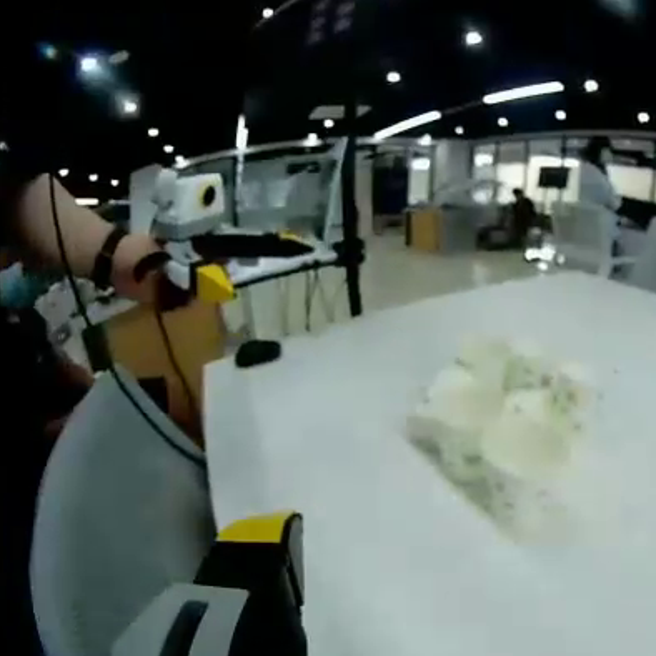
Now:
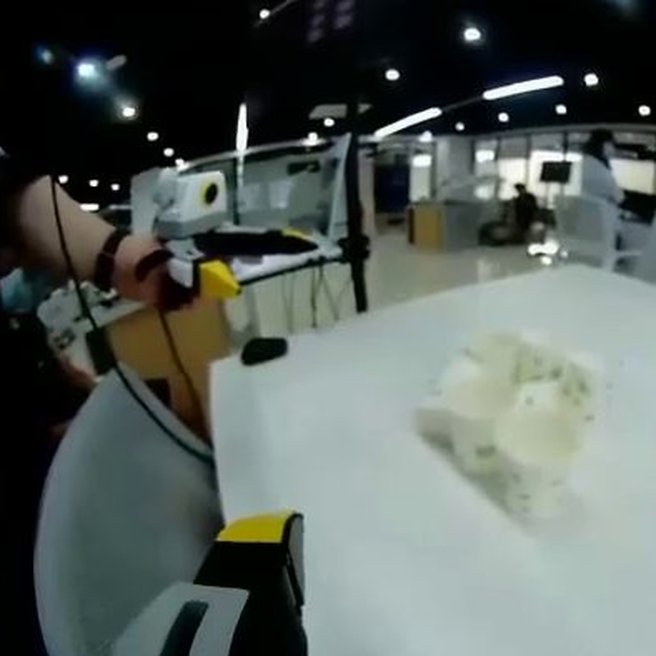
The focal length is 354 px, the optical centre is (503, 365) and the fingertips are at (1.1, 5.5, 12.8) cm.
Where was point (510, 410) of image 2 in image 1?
[498, 419]
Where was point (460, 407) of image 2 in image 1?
[448, 415]
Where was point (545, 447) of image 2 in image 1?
[532, 457]
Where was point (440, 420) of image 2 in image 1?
[429, 427]
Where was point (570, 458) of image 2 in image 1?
[557, 468]
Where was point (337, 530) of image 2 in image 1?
[332, 531]
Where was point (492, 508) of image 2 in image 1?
[479, 515]
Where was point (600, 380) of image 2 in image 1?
[590, 390]
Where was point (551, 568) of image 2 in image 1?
[538, 576]
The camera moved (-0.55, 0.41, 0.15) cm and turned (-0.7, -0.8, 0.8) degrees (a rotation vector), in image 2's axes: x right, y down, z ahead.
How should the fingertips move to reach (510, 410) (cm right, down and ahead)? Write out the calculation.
Match in image 1: (498, 419)
Lens distortion: small
Corrected for the turn = (498, 419) rotated by (0.7, 0.8, -0.8) degrees = (504, 415)
Parallax in x = 504 - 510 = -6 px, too small to triangulate
Estimated depth ≈ 30.4 cm
Right of the camera = (x - centre x) × depth / focal length = (510 - 503) × 30.4 / 354 = 0.6 cm
Down from the camera = (y - centre y) × depth / focal length = (410 - 365) × 30.4 / 354 = 3.9 cm
From the fingertips = (right, down, depth) - fingertips = (0.6, 3.9, 30.4) - (1.1, 5.5, 12.8) = (-0.5, -1.6, 17.6) cm
Between the fingers? no
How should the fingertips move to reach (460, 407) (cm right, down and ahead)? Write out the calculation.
Match in image 1: (448, 415)
Lens distortion: small
Corrected for the turn = (448, 415) rotated by (0.7, 0.8, -0.8) degrees = (454, 411)
Parallax in x = 454 - 460 = -6 px, too small to triangulate
Estimated depth ≈ 31.6 cm
Right of the camera = (x - centre x) × depth / focal length = (460 - 503) × 31.6 / 354 = -3.8 cm
Down from the camera = (y - centre y) × depth / focal length = (407 - 365) × 31.6 / 354 = 3.7 cm
From the fingertips = (right, down, depth) - fingertips = (-3.8, 3.7, 31.6) - (1.1, 5.5, 12.8) = (-4.9, -1.8, 18.8) cm
Between the fingers? no
